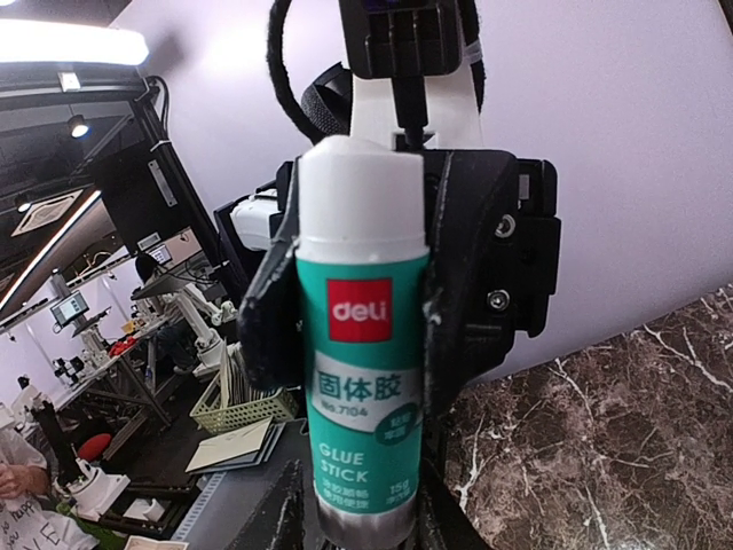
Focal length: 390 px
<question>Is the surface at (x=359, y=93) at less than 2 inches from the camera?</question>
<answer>No.</answer>
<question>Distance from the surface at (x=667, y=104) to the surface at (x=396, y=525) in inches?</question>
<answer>26.5 inches.</answer>
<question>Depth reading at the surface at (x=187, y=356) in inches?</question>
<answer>128.8 inches.</answer>
